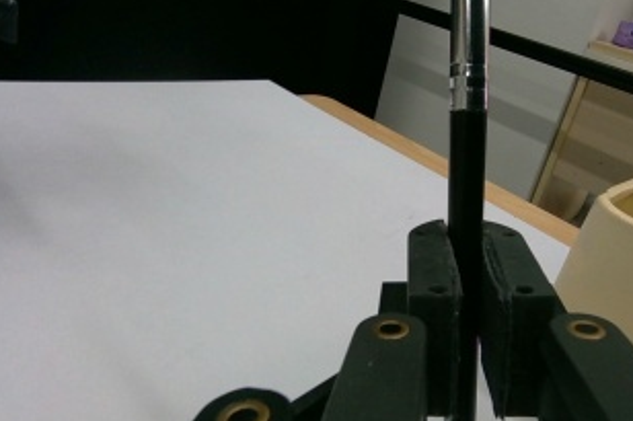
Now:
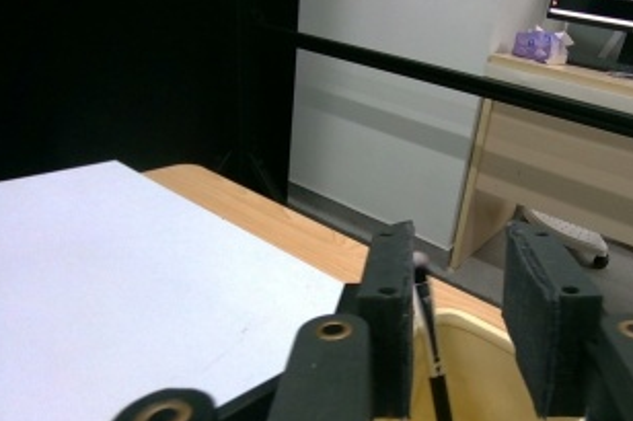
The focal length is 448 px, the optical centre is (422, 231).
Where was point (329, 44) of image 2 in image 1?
[432, 12]
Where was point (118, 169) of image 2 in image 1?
[275, 87]
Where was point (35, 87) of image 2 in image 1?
[171, 25]
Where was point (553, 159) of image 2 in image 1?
out of view
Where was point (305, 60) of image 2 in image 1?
[403, 30]
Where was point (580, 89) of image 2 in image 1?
out of view
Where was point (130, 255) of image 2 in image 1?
[302, 149]
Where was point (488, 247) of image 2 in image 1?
hidden
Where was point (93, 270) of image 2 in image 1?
[277, 154]
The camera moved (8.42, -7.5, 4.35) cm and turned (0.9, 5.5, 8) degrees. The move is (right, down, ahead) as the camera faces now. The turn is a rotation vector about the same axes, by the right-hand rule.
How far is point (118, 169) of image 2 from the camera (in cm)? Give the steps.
Same point in image 1: (275, 87)
Lens distortion: small
With the camera's turn undone = (275, 87) rotated by (-0.9, -5.5, -8) degrees = (207, 115)
Shift in x = 207 − 118 = 89 px
Pixels from centre = 207 − 422 = -215 px
Depth = (focal length × move right − pixels from centre × move ahead) ÷ shift = (448 × 8.42 − (-215) × 4.35) ÷ 89 = (3772.16 − (-935.25)) ÷ 89 = 4707.41 ÷ 89 = 52.9 cm
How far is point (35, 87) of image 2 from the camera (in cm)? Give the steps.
Same point in image 1: (171, 25)
Lens distortion: small
With the camera's turn undone = (171, 25) rotated by (-0.9, -5.5, -8) degrees = (85, 62)
Shift in x = 85 − 35 = 50 px
Pixels from centre = 85 − 422 = -337 px
Depth = (focal length × move right − pixels from centre × move ahead) ÷ shift = (448 × 8.42 − (-337) × 4.35) ÷ 50 = (3772.16 − (-1465.95)) ÷ 50 = 5238.11 ÷ 50 = 104.8 cm
